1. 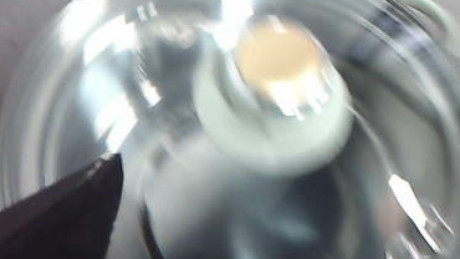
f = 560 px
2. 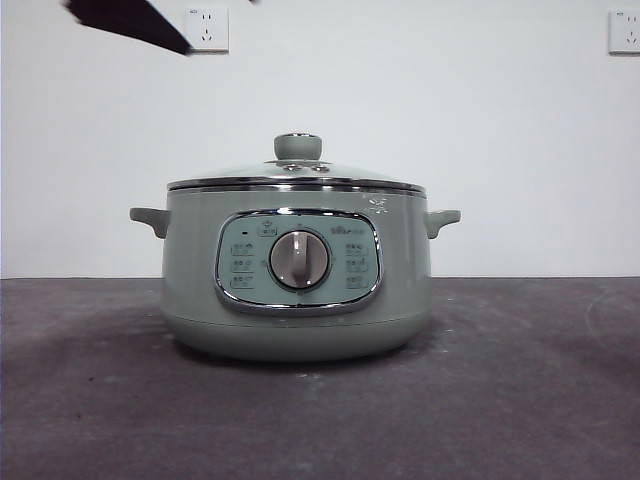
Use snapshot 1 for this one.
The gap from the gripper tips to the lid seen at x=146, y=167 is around 23.6 cm.
